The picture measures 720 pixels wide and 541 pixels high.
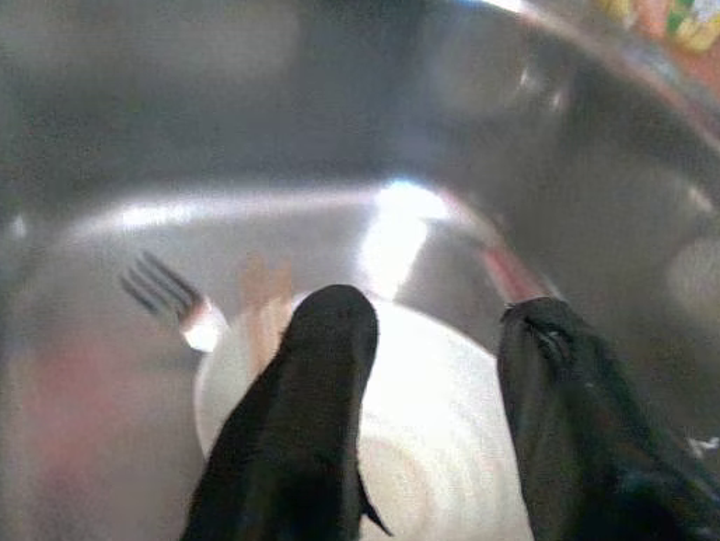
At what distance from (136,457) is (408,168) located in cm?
22.8

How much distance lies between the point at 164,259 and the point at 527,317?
0.247 meters

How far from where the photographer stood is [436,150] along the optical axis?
0.359 m

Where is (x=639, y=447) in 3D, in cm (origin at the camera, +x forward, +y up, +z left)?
(6.2, -2.0, -3.2)

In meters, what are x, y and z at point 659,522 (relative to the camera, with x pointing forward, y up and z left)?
(0.059, -0.027, -0.032)

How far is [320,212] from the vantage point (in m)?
0.352

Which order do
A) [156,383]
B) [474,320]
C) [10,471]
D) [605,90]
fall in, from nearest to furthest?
[10,471], [156,383], [605,90], [474,320]

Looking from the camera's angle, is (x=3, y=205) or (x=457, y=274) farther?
(x=457, y=274)

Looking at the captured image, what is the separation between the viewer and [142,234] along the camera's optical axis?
30.0 centimetres

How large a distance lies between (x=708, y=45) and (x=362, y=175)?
231 mm

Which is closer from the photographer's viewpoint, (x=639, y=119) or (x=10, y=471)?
(x=10, y=471)

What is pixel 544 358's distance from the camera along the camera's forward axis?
8.0 cm

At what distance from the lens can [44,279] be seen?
268mm

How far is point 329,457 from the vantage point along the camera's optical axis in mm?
63

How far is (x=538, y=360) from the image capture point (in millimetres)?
81

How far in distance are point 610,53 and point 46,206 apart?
293 mm

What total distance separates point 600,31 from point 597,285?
14.4 cm

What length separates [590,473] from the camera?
0.063m

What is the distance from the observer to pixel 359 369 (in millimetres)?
80

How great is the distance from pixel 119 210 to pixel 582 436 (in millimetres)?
277

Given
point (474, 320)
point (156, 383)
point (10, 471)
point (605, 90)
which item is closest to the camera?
point (10, 471)

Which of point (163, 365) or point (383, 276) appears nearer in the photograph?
point (163, 365)

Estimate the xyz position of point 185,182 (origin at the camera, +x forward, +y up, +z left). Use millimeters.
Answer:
(311, 47, 94)
